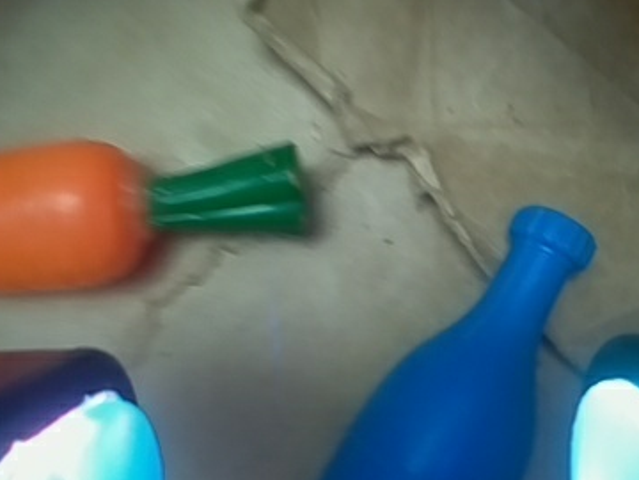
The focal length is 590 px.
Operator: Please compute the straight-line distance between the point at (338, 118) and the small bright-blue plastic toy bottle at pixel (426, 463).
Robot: 7.4 centimeters
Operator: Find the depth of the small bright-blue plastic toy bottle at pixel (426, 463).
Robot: 10.3 centimeters
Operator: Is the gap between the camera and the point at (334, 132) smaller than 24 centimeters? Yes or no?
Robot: yes
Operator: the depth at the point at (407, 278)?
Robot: 13.4 centimeters
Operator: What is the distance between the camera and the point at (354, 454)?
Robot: 10.9 centimeters
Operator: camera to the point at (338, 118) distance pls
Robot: 13.3 centimeters
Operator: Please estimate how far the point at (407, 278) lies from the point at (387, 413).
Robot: 3.5 centimeters
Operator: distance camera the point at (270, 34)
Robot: 12.7 centimeters
